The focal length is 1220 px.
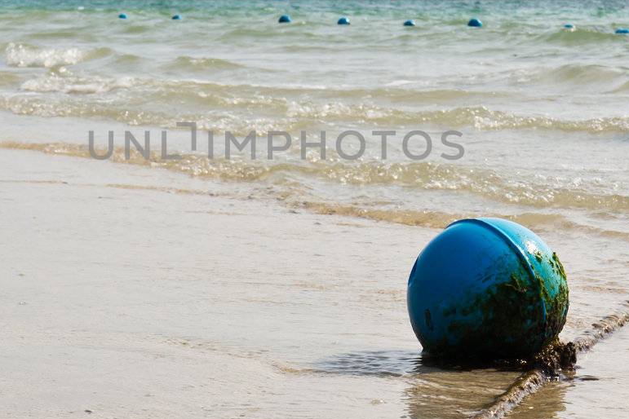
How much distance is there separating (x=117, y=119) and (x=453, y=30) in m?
16.7

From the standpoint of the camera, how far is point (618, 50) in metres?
22.4

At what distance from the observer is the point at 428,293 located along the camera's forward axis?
14.6ft

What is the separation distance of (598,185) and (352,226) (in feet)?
6.89

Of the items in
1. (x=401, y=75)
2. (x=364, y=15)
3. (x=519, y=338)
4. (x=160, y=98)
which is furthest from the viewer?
(x=364, y=15)

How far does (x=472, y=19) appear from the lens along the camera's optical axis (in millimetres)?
37510

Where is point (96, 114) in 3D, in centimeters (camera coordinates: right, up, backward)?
(-241, 105, -1337)

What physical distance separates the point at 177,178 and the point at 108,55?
43.6ft

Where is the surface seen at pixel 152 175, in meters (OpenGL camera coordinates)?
(-1.24, 0.26, -9.30)

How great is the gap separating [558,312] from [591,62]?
14.4m

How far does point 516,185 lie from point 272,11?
58.6 metres

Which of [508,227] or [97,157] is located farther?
[97,157]

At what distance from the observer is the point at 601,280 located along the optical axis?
591 centimetres

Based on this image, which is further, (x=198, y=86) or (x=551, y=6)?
(x=551, y=6)

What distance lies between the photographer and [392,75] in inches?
701

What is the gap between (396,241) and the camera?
6.86 m

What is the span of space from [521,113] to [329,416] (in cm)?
919

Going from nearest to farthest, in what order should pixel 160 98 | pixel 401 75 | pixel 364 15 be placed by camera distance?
pixel 160 98
pixel 401 75
pixel 364 15

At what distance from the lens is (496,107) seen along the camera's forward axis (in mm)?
13604

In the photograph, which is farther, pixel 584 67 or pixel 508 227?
pixel 584 67

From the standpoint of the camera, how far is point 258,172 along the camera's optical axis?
940 cm

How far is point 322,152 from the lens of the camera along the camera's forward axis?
33.7ft

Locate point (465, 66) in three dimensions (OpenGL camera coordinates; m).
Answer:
(2.40, 2.28, -19.35)
